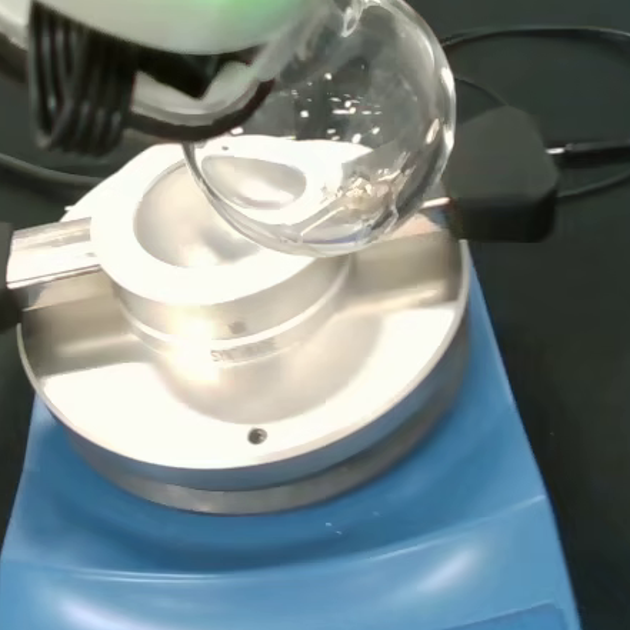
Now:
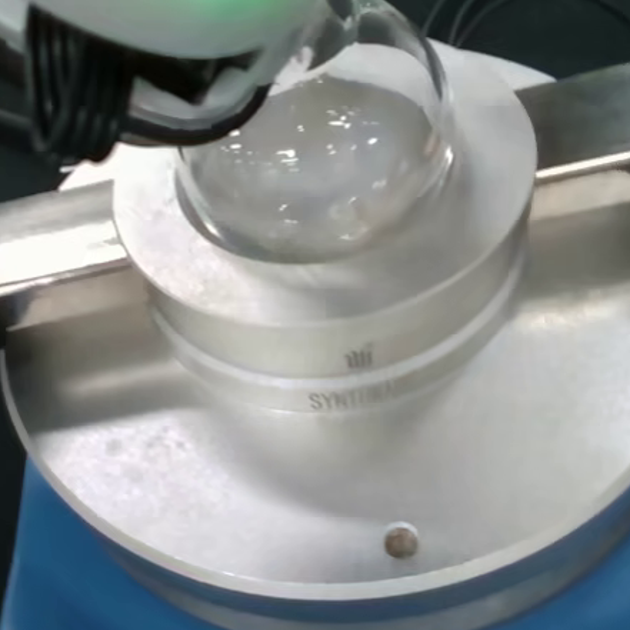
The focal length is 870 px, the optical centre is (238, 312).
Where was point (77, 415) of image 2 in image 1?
[67, 365]
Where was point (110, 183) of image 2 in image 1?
[89, 218]
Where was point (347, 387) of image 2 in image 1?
[232, 346]
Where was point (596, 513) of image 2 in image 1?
[373, 419]
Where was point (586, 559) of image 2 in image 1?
[381, 458]
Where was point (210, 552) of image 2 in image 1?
[144, 443]
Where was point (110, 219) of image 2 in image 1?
[89, 239]
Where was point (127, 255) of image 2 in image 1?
[99, 261]
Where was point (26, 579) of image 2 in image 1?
[30, 479]
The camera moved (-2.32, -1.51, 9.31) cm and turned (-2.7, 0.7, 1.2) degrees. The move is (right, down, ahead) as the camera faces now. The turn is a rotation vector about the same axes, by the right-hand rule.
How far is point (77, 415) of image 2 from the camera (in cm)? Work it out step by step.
Match in image 1: (67, 365)
Lens distortion: small
Corrected for the turn = (67, 365) rotated by (2.7, -0.7, -1.2) degrees = (57, 328)
Shift in y = 328 − 415 = -87 px
Pixels from centre = 328 − 312 = 16 px
Depth = (focal length × move down − pixels from centre × move ahead) ÷ shift = (870 × (-1.51) − 16 × 9.31) ÷ (-87) = (-1313.7 − 148.96) ÷ (-87) = -1462.66 ÷ (-87) = 16.8 cm
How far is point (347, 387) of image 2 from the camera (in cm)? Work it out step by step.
Match in image 1: (232, 346)
Lens distortion: small
Corrected for the turn = (232, 346) rotated by (2.7, -0.7, -1.2) degrees = (222, 305)
Shift in x = 222 − 347 = -125 px
Pixels from centre = 222 − 238 = -16 px
Depth = (focal length × move right − pixels from centre × move ahead) ÷ shift = (870 × (-2.32) − (-16) × 9.31) ÷ (-125) = (-2018.4 − (-148.96)) ÷ (-125) = -1869.44 ÷ (-125) = 15.0 cm
